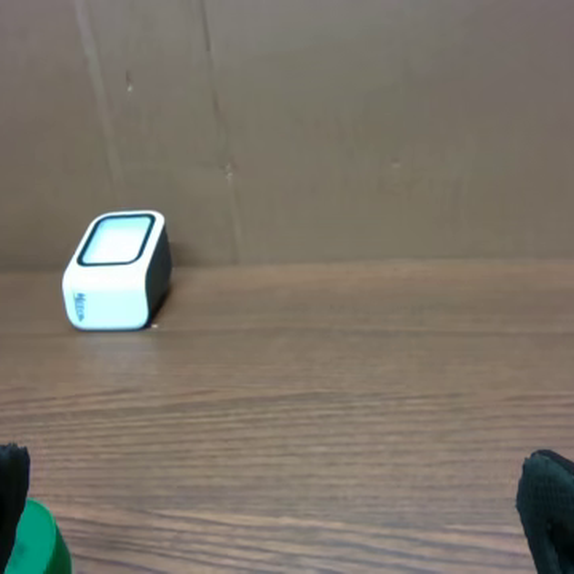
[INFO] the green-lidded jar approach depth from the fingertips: 2.7 in
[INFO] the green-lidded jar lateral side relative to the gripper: left
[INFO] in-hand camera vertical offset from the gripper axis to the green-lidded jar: down: 4.3 in
